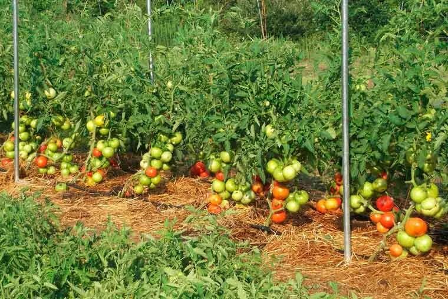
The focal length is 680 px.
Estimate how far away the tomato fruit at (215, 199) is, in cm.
427.3
